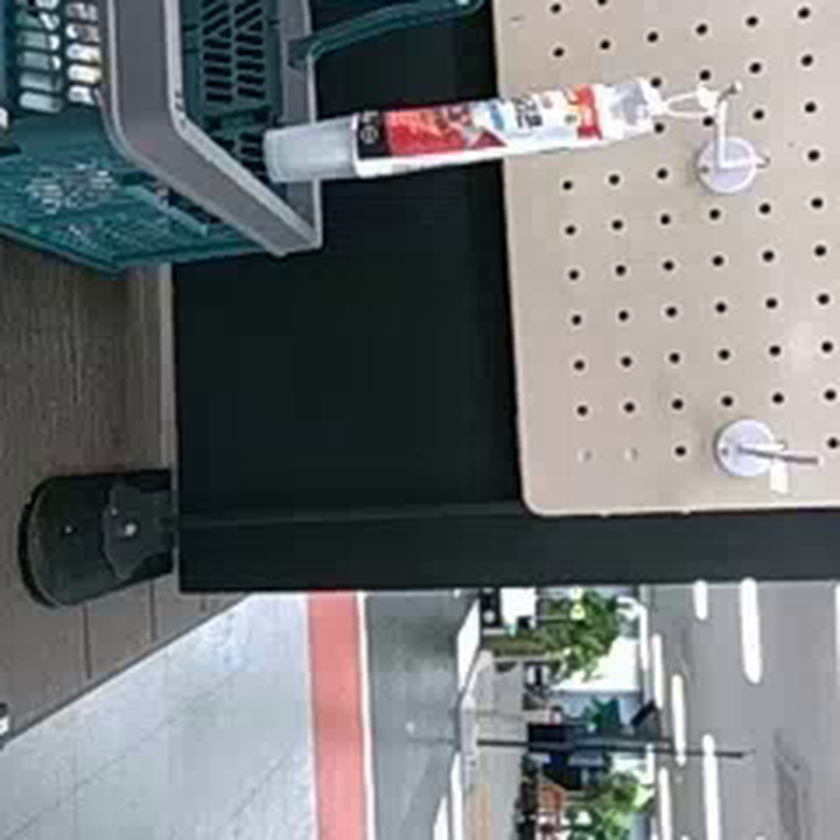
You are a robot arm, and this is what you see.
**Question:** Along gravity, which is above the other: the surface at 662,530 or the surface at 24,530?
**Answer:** The surface at 662,530

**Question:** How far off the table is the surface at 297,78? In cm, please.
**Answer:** Approximately 13.9 centimetres

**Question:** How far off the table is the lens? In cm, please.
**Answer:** Approximately 27.7 centimetres

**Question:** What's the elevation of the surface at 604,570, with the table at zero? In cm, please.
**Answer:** Approximately 30.5 centimetres

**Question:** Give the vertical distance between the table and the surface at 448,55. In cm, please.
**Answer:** Approximately 22.6 centimetres

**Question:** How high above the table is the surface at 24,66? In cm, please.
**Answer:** Approximately 8.0 centimetres

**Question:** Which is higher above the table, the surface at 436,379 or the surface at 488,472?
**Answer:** The surface at 488,472

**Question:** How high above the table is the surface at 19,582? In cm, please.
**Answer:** Approximately 0.0 centimetres

